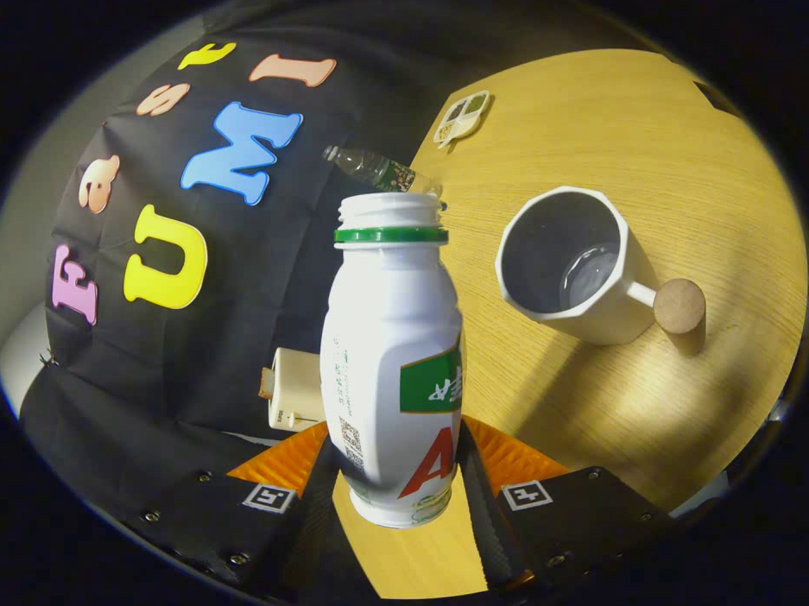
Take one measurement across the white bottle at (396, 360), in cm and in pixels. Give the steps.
Physical span ≈ 4.9 cm
Edges: (320, 360), (461, 360)
Apparent span = 461 − 320 = 141 px
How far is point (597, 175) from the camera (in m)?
0.19
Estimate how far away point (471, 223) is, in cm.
36.6
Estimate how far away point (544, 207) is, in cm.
13.9
